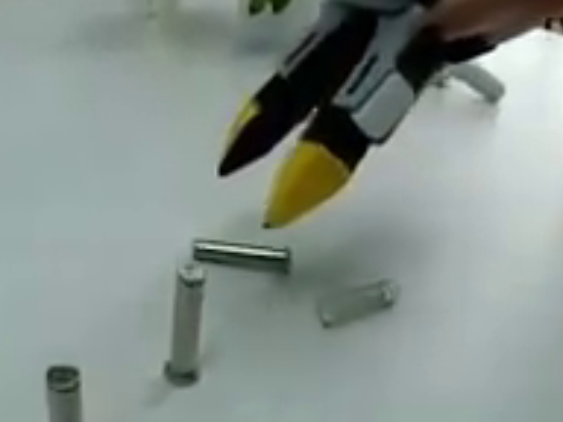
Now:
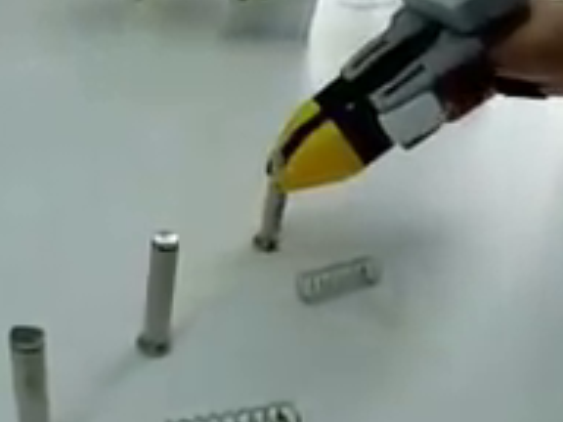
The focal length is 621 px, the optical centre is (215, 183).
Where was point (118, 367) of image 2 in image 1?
[148, 398]
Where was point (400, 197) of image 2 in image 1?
[410, 219]
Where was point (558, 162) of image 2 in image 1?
out of view
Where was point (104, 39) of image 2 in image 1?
[117, 58]
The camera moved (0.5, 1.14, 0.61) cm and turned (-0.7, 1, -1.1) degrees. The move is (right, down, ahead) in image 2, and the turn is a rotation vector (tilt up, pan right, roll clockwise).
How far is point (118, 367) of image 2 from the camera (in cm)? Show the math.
In image 1: (148, 398)
Lens distortion: too large to triangulate
Depth ≈ 25.6 cm
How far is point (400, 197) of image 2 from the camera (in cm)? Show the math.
In image 1: (410, 219)
Lens distortion: too large to triangulate
Depth ≈ 44.4 cm
